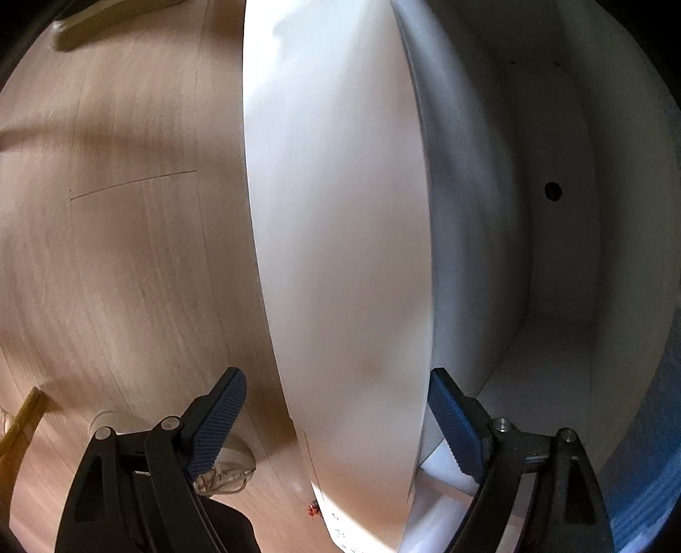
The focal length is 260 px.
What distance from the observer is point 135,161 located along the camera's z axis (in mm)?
194

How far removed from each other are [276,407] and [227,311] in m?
0.17

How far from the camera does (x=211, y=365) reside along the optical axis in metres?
0.30

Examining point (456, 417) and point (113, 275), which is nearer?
point (456, 417)

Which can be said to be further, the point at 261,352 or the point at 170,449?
the point at 261,352

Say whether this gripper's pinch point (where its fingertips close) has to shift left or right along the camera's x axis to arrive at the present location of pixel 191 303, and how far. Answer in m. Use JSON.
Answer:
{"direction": "left", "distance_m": 0.167}

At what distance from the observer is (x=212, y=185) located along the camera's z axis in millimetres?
259

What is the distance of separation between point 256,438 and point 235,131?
43.8cm

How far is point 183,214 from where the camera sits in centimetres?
24.6

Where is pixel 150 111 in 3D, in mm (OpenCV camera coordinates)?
(-212, -213, 184)

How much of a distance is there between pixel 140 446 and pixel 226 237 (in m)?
0.27

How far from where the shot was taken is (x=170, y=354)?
0.26 metres

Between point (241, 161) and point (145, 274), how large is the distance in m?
0.17

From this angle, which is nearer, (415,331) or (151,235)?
(415,331)

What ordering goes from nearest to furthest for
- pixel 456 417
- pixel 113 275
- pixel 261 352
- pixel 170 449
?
pixel 170 449
pixel 456 417
pixel 113 275
pixel 261 352

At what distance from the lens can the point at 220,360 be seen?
0.30 metres

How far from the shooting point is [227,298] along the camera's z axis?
0.30 metres

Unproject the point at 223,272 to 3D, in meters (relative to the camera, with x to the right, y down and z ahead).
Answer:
(-0.133, -0.029, 0.290)

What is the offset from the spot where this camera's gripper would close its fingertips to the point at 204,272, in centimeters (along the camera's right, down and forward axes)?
(-15.2, -6.5, 14.6)

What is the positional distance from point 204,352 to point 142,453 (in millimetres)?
267

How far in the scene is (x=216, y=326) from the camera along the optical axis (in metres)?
0.29

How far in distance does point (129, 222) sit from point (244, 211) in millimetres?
141

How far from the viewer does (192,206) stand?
0.822 ft

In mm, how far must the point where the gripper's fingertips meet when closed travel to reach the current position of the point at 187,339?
228

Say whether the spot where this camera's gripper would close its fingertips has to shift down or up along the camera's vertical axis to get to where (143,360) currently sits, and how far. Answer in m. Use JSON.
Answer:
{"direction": "down", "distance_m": 0.037}

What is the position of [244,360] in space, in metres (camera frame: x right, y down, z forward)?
(-0.121, 0.085, 0.325)

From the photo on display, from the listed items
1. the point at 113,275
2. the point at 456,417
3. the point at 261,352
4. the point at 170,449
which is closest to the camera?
the point at 170,449
